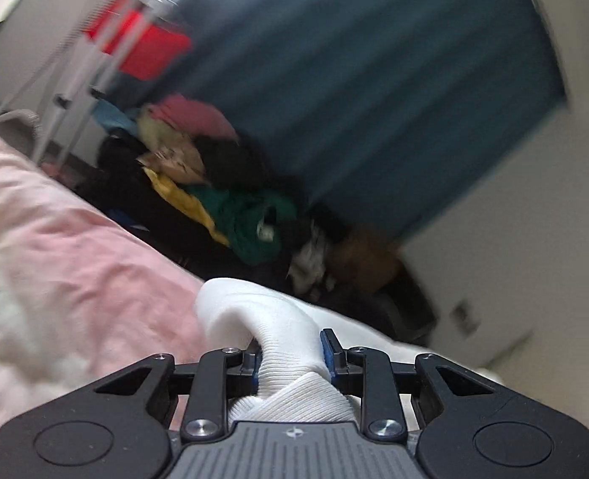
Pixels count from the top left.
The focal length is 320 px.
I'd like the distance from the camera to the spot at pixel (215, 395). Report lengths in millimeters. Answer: It's roughly 72 mm from the lens.
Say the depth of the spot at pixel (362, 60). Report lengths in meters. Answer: It's roughly 1.205 m from the lens.
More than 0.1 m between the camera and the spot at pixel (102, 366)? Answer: Yes
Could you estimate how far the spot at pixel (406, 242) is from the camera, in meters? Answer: 1.924 m.
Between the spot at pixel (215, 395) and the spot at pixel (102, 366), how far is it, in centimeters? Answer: About 24.8 cm.
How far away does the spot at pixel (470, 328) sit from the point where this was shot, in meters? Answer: Around 1.356 m.
